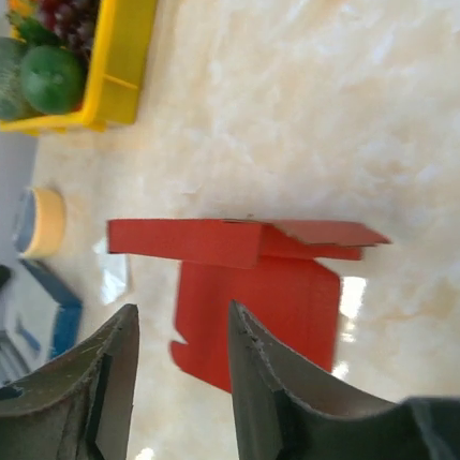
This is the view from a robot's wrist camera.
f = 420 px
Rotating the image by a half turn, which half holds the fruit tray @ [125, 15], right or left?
right
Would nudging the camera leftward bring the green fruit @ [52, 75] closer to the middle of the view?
yes
